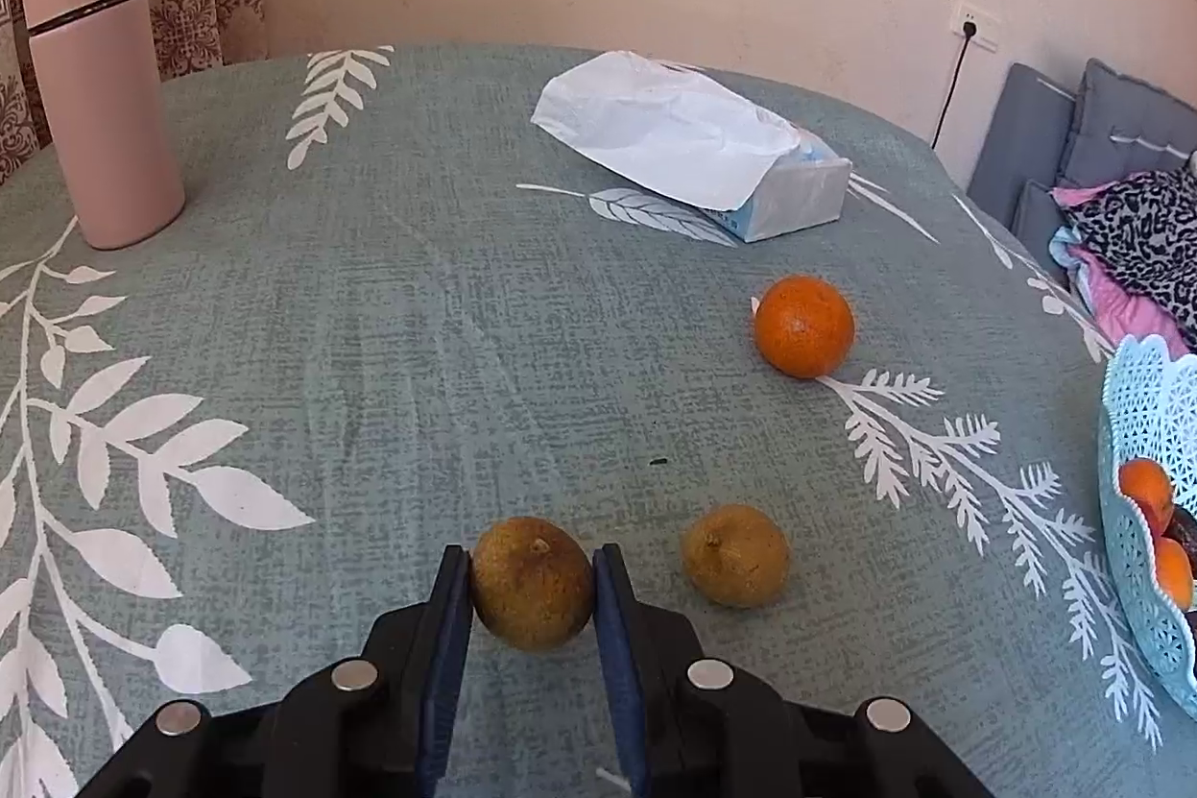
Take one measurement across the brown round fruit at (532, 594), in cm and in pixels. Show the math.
Real size ~ 2.8 cm
Edge pixels: (532, 517), (532, 652)
Size in the image = 652 - 517 = 135 px
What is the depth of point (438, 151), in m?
0.310
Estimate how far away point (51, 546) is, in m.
0.135
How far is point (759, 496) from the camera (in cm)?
17.5
